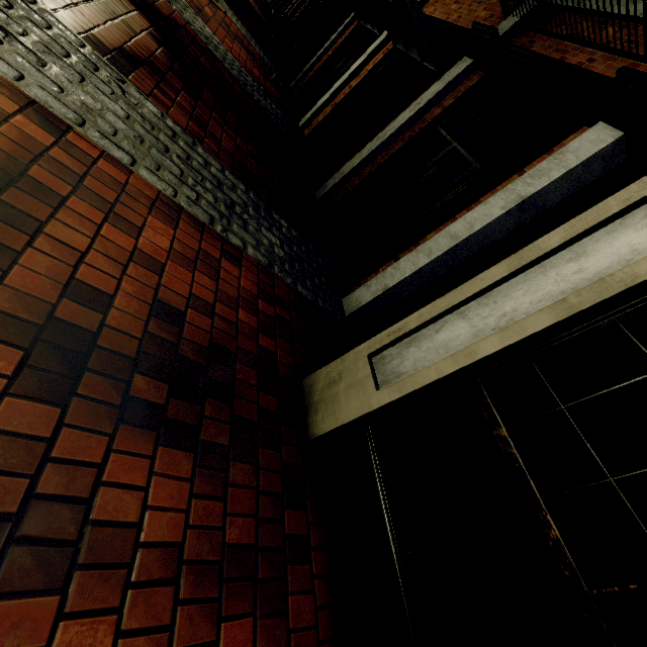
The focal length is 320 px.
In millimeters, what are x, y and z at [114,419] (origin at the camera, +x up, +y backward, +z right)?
(-417, -1411, -911)

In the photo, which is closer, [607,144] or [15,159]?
[15,159]

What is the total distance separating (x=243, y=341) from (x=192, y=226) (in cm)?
104

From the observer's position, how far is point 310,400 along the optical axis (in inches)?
97.4

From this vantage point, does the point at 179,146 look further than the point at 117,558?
Yes

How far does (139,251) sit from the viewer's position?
2.02 meters

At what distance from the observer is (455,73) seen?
16.1 feet

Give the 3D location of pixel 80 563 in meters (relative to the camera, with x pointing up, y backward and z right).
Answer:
(-0.82, -1.10, -0.83)

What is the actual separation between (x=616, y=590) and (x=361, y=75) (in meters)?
9.67

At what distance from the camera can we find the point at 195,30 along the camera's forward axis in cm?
554

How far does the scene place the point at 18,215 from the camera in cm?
156

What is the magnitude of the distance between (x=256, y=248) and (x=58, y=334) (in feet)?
6.53

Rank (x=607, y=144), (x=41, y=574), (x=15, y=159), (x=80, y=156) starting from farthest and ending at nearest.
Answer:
(x=607, y=144), (x=80, y=156), (x=15, y=159), (x=41, y=574)

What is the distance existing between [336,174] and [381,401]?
514 cm

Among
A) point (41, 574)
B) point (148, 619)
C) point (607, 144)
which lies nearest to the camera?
point (41, 574)

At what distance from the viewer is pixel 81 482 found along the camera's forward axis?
121 centimetres

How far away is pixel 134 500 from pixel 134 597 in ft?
1.04

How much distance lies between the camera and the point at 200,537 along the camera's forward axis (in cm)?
143

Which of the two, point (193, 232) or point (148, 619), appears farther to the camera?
point (193, 232)

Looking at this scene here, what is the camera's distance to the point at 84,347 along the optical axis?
147cm

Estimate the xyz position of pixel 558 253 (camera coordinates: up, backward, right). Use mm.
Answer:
(394, -1814, 1318)

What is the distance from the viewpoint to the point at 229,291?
2.52m

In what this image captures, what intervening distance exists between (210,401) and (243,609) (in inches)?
37.6
